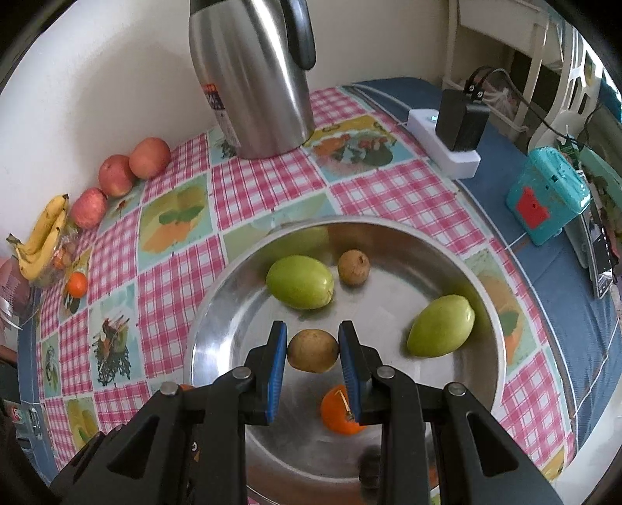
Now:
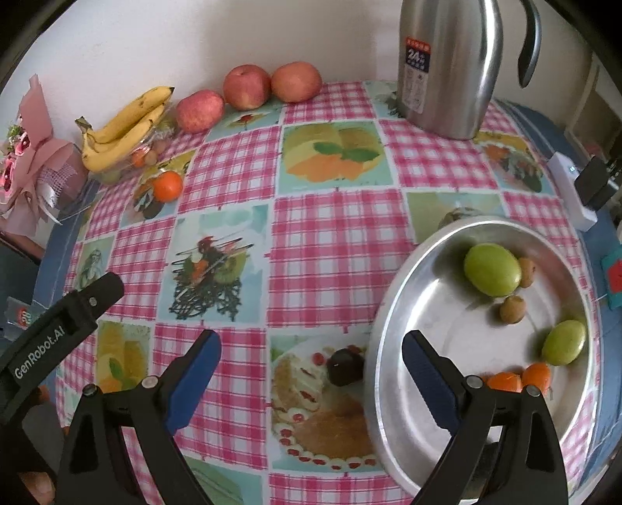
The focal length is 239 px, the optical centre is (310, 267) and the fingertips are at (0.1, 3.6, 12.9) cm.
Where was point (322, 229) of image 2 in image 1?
[165, 293]
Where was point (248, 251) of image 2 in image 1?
[127, 325]
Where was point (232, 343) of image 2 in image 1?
[132, 396]
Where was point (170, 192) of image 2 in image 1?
[79, 290]
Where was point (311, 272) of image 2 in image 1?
[162, 330]
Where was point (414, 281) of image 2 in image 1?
[215, 319]
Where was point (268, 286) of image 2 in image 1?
[142, 348]
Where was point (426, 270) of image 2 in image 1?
[227, 306]
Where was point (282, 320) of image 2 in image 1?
[153, 372]
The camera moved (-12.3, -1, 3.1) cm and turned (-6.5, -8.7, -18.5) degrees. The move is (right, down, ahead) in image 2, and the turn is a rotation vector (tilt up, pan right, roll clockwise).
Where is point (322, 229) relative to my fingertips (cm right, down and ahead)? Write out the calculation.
Same point in image 1: (165, 293)
Lens distortion: too large to triangulate
Depth by eye ~ 20.1 cm
Right of the camera = (x - centre x) * depth / focal length = (322 - 310) * 20.1 / 239 = 1.0 cm
Down from the camera = (y - centre y) * depth / focal length = (229 - 267) * 20.1 / 239 = -3.2 cm
From the fingertips = (right, down, depth) - fingertips = (1.0, -3.2, 20.1) - (0.1, 3.6, 12.9) = (0.9, -6.8, 7.2) cm
If I closed now, would that point be between the fingertips? no
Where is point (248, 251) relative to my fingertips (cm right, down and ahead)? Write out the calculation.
Same point in image 1: (127, 325)
Lens distortion: too large to triangulate
Depth by eye ~ 20.5 cm
Right of the camera ~ -5.5 cm
Down from the camera ~ -1.3 cm
From the fingertips = (right, down, depth) - fingertips = (-5.5, -1.3, 20.5) - (0.1, 3.6, 12.9) = (-5.6, -4.9, 7.6) cm
If I closed now, would that point be between the fingertips? no
